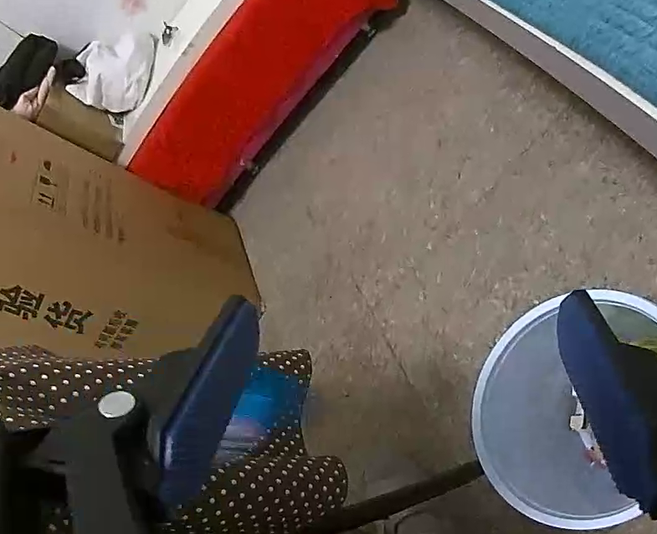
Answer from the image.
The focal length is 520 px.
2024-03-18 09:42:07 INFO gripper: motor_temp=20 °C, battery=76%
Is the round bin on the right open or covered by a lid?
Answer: The bin is open, with no lid on it.
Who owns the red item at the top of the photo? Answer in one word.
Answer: Unknown
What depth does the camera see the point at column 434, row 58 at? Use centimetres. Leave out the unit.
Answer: 108.9
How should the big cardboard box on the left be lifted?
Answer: With both hands, supporting the bottom.
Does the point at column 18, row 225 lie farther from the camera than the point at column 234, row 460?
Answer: yes
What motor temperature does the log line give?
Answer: 20 °C
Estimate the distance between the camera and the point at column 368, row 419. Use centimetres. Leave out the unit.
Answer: 96.4
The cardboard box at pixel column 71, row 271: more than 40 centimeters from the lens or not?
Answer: yes
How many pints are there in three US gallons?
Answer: There are 24 pints in three US gallons.
